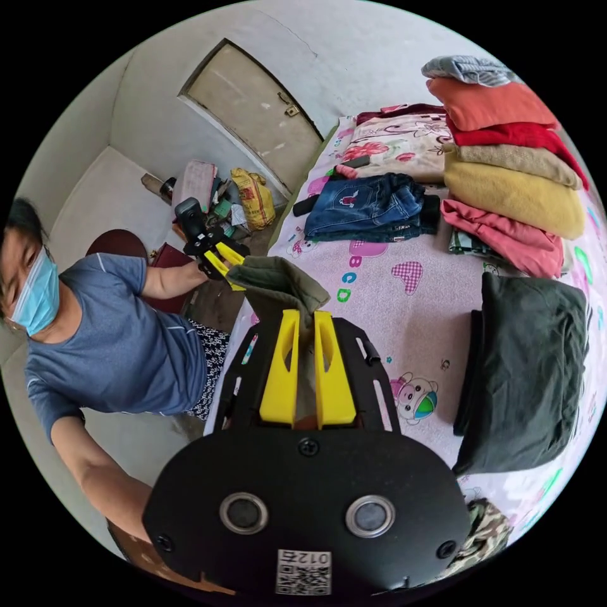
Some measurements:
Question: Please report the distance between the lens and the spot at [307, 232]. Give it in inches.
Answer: Its depth is about 27.4 inches.

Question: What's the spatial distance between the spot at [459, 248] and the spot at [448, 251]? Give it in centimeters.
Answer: approx 5.6 centimeters

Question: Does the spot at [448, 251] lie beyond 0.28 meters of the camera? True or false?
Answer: true

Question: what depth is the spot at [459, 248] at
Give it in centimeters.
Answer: Roughly 38.3 centimeters from the viewpoint.

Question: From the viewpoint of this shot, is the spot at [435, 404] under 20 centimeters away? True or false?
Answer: false

